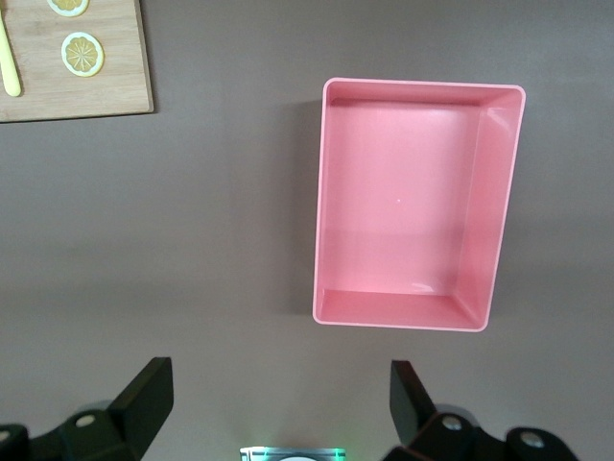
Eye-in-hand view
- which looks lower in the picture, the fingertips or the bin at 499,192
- the fingertips
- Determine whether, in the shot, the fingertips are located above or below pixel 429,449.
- above
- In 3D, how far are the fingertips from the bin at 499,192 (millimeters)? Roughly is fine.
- 426 millimeters
